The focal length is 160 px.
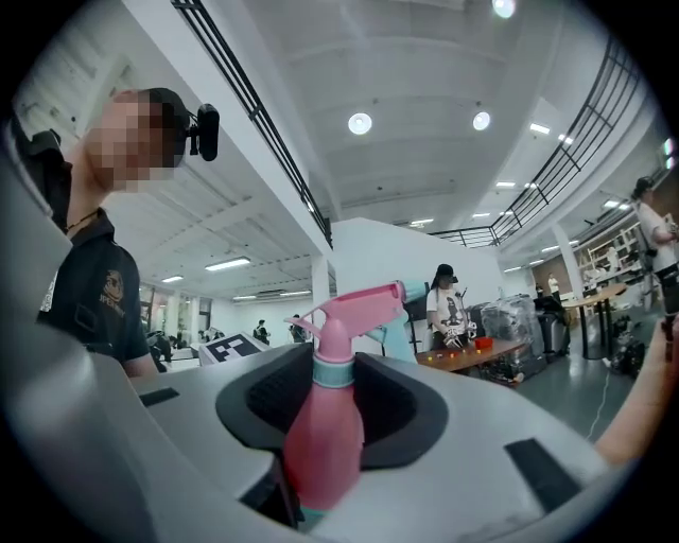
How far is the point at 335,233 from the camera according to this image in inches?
138.86

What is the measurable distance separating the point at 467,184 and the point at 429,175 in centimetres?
148.7

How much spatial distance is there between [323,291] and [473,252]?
310.5cm

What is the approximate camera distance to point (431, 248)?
2.903 meters

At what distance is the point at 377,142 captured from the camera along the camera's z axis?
3223 millimetres

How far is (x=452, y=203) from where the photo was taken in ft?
15.666

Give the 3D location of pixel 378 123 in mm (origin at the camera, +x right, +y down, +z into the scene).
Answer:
(944, -3273, 2801)

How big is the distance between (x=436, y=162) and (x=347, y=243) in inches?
138.33

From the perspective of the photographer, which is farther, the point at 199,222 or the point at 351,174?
the point at 351,174

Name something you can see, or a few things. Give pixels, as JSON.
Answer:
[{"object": "collar", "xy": [332, 371]}, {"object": "bottle", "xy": [324, 435]}]

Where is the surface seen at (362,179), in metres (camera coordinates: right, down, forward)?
(0.747, -2.561, 4.206)

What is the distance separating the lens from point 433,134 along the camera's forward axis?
112.37 inches

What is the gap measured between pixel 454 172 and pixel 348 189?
329.1 cm

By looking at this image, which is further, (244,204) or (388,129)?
(388,129)

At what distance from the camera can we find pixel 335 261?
3317 mm

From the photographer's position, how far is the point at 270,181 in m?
1.349

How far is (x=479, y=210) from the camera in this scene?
4836 millimetres

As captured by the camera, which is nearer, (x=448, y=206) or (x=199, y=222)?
(x=199, y=222)
